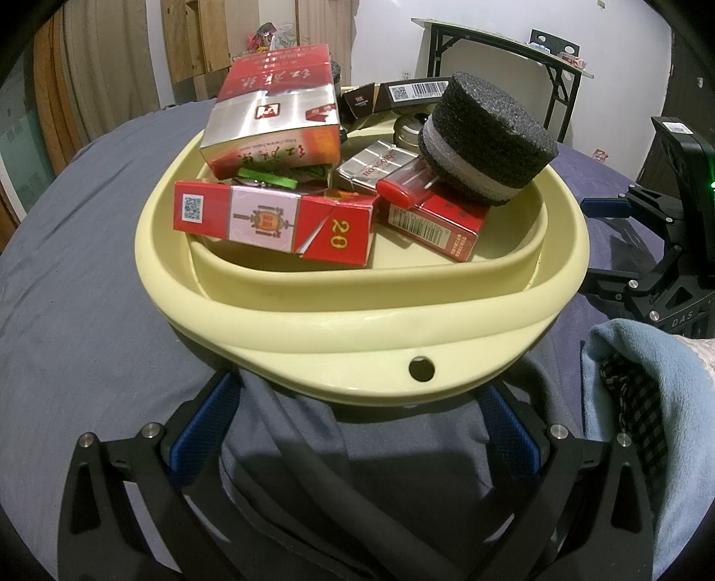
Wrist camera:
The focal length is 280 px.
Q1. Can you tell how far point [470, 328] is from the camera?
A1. Approximately 74 millimeters

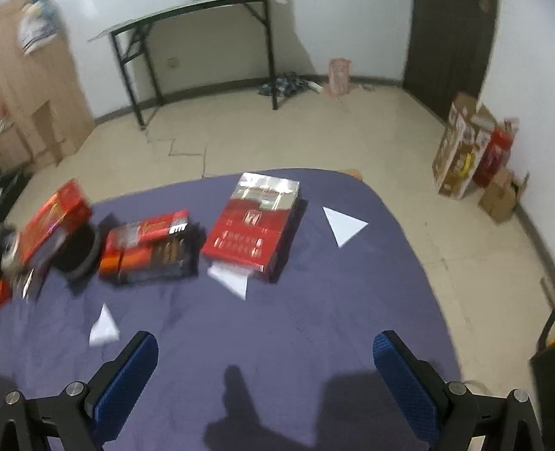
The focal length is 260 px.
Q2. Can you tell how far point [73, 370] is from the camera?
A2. Approximately 187 millimeters

